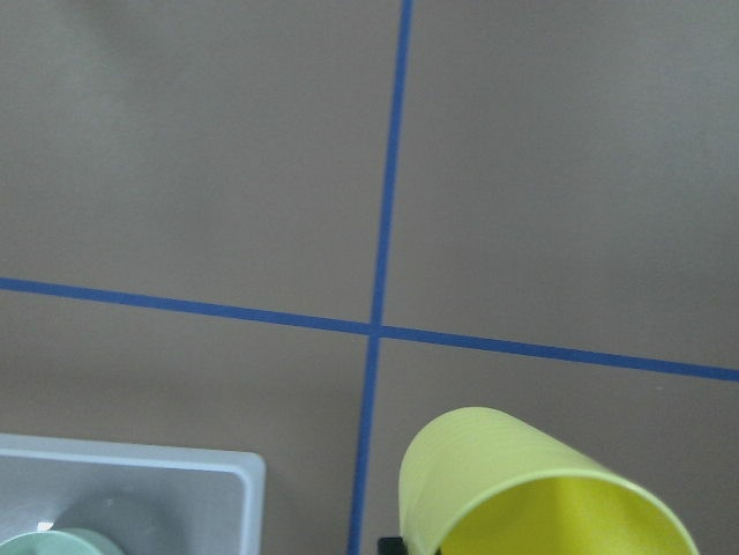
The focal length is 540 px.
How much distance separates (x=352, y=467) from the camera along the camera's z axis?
43.5 centimetres

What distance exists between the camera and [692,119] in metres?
0.484

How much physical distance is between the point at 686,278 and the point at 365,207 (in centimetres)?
28.4

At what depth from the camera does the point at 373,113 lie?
1.573 feet

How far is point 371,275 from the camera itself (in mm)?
458

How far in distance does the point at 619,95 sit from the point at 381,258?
26.4 centimetres

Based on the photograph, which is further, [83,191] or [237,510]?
[83,191]

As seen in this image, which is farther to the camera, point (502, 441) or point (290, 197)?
point (290, 197)

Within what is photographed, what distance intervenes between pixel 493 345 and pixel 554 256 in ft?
0.309

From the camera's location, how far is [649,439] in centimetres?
44.2

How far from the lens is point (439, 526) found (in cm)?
14.6

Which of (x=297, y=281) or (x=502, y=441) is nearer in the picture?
(x=502, y=441)

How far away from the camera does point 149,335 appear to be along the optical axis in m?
0.448

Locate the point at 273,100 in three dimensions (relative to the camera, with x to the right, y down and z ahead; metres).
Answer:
(-0.087, -0.161, 0.480)

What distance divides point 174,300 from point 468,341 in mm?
249

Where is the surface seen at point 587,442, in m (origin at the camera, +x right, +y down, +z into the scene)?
(0.178, 0.133, 0.441)

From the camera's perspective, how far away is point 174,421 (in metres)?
0.438

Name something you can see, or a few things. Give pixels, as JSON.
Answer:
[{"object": "yellow cup", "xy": [540, 486]}]
